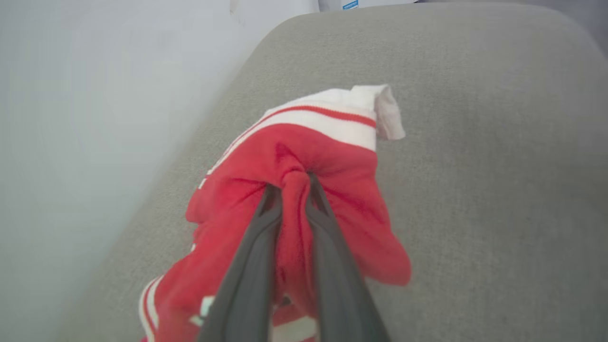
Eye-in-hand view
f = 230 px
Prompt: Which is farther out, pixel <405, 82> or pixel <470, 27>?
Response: Pixel <470, 27>

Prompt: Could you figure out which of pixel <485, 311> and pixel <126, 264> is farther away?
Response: Pixel <126, 264>

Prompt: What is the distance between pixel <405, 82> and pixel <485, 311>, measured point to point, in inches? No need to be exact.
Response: 10 inches

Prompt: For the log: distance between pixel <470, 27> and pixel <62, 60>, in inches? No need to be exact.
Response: 23 inches

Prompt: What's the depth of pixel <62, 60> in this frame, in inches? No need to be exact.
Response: 11 inches

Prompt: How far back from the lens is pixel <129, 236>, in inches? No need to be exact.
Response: 9 inches

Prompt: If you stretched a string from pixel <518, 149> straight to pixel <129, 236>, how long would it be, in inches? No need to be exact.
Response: 16 inches

